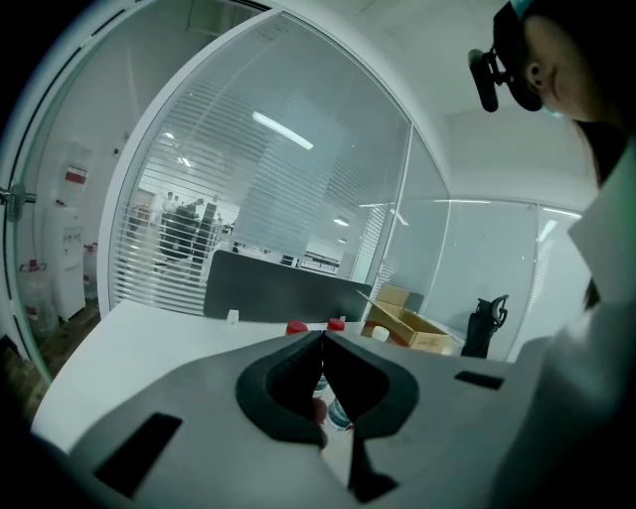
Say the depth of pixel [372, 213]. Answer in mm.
I'd estimate 841 mm.

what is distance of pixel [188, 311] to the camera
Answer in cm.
Pixel [188, 311] sits about 40.0 cm away.

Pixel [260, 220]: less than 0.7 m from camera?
Yes.

